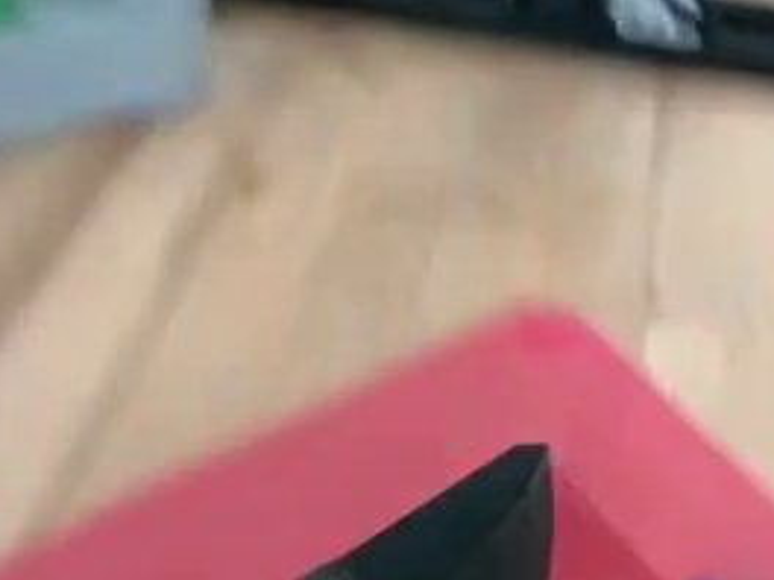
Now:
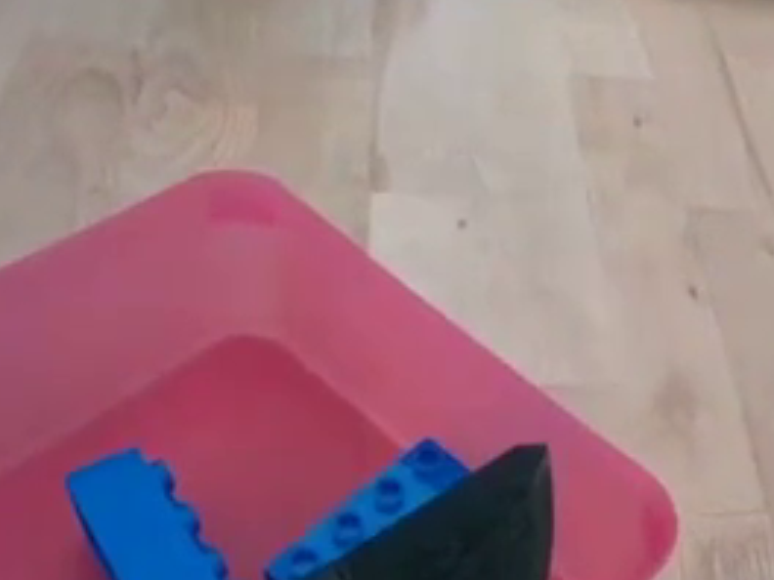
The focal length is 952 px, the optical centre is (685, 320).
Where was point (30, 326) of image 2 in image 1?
[363, 446]
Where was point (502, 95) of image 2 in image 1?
[771, 230]
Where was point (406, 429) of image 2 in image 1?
[681, 571]
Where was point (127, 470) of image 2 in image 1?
out of view
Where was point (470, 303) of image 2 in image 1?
[741, 442]
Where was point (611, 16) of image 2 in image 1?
out of view
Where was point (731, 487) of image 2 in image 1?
out of view
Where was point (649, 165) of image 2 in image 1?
out of view
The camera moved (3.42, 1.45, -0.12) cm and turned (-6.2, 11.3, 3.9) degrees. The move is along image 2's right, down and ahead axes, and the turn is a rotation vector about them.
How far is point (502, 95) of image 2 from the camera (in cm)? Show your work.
Match in image 1: (771, 230)
Lens distortion: small
Without the rotation = (771, 230) rotated by (6.2, -11.3, -3.9) degrees = (572, 125)
Disparity in x = 572 - 502 = 70 px
Pixels from centre = 572 - 685 = -113 px
Depth = (focal length * move right - pixels from centre * move ahead) / disparity = (952 * 3.42 - (-113) * (-0.12)) / 70 = (3255.84 - 13.56) / 70 = 3242.28 / 70 = 46.3 cm
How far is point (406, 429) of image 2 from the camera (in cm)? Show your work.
Match in image 1: (681, 571)
Lens distortion: small
Without the rotation = (681, 571) rotated by (6.2, -11.3, -3.9) degrees = (507, 473)
Disparity in x = 507 - 406 = 101 px
Pixels from centre = 507 - 685 = -178 px
Depth = (focal length * move right - pixels from centre * move ahead) / disparity = (952 * 3.42 - (-178) * (-0.12)) / 101 = (3255.84 - 21.36) / 101 = 3234.48 / 101 = 32.0 cm
